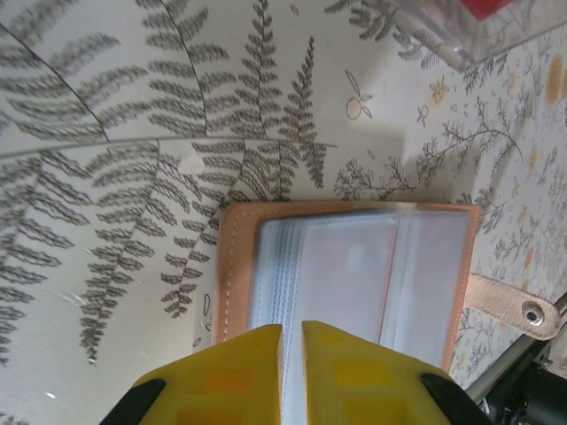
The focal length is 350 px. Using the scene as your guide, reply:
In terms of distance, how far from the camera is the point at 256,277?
0.335ft

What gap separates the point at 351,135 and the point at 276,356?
0.089 metres

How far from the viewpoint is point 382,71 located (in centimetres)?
13.6

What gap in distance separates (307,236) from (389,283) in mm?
58

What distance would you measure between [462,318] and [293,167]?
0.202m

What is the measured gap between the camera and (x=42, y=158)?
7.1 cm

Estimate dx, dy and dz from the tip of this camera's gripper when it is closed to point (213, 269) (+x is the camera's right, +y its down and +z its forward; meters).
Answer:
(-0.024, -0.018, 0.009)

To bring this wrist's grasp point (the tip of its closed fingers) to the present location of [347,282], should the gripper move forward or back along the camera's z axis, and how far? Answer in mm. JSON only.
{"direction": "forward", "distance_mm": 30}

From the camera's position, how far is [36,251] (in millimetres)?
73

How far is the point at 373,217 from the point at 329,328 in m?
0.055

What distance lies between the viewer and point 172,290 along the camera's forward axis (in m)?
0.095

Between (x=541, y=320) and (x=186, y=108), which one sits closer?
(x=186, y=108)

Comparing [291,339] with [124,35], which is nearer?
[124,35]

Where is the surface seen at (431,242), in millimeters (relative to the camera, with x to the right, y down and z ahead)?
(70, 14, 166)

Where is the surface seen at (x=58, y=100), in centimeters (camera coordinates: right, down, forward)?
(-4.7, -2.3, 7.1)

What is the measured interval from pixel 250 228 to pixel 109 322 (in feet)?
0.142

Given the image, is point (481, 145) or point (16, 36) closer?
point (16, 36)

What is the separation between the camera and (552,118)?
30.0 centimetres

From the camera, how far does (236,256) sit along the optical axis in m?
0.098

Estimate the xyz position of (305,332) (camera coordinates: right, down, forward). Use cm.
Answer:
(0.4, 2.9, 8.3)

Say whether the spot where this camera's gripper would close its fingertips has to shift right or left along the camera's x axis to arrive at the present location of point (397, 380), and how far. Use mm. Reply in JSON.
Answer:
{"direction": "right", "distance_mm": 18}

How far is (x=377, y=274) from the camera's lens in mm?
136

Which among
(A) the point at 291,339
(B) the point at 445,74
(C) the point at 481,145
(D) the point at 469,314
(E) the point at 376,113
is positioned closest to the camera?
(A) the point at 291,339

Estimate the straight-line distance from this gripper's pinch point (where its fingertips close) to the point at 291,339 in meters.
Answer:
0.018

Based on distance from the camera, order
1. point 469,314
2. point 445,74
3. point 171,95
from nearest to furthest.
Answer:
point 171,95
point 445,74
point 469,314

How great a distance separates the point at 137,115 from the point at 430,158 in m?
0.142

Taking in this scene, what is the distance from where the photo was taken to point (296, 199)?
0.392 ft
